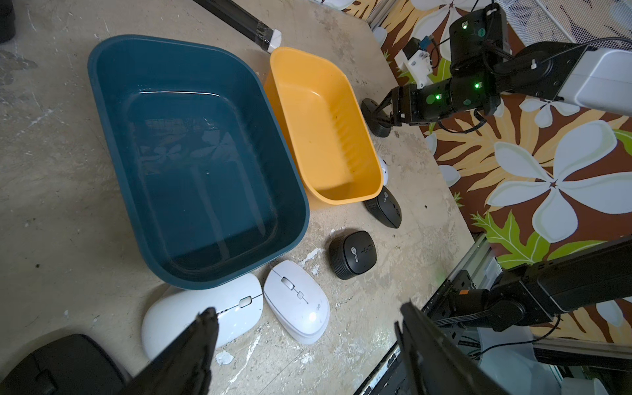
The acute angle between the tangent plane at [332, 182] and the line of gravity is 86°.
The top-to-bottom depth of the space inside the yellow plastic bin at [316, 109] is 6.1 cm.
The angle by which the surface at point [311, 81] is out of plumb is 8°.
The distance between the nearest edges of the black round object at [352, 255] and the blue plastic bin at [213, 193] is 7.4 cm.
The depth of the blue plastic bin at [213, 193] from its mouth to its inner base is 6.2 cm.
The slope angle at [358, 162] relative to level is 83°.
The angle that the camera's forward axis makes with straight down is 39°.
